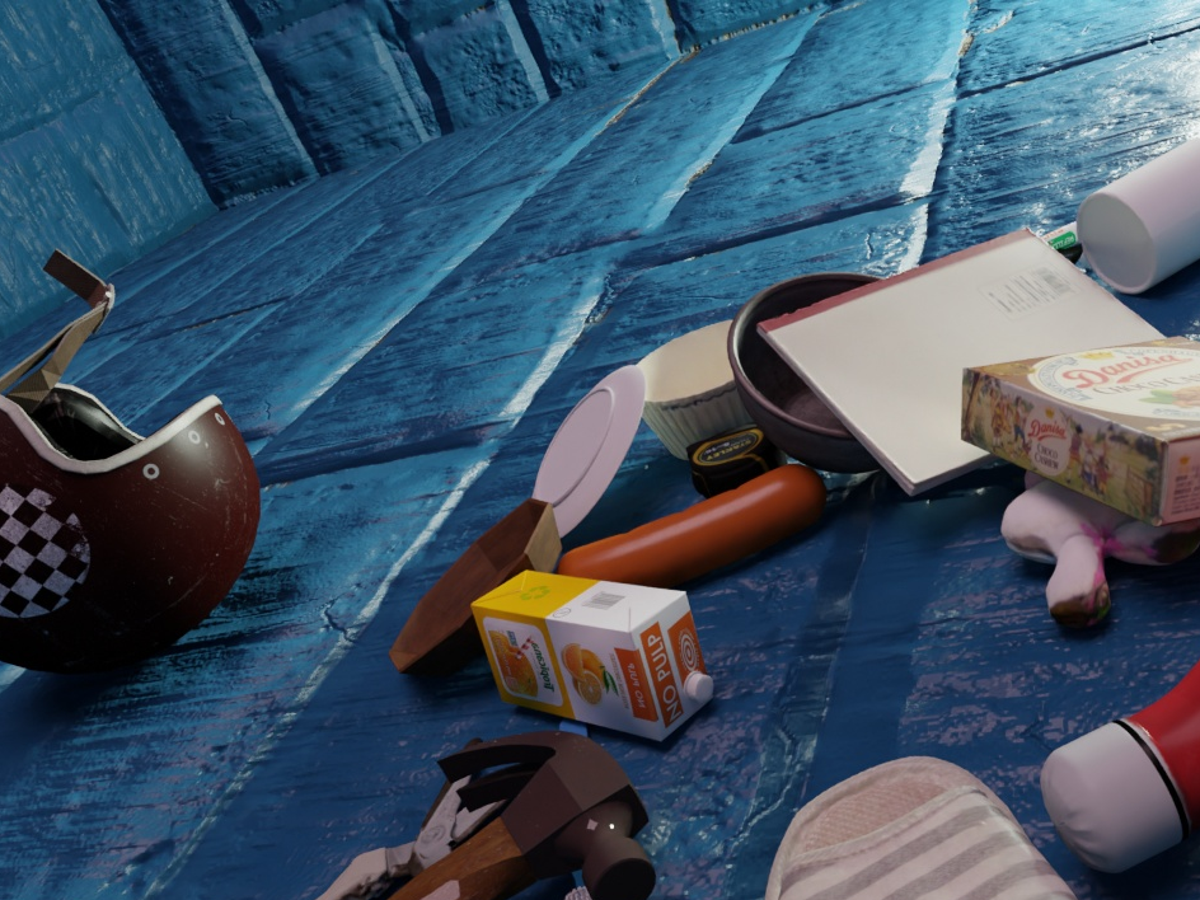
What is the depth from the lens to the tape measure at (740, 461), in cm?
73.4
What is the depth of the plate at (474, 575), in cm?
67.5
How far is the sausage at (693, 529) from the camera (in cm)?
66.8
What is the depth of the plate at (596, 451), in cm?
77.7
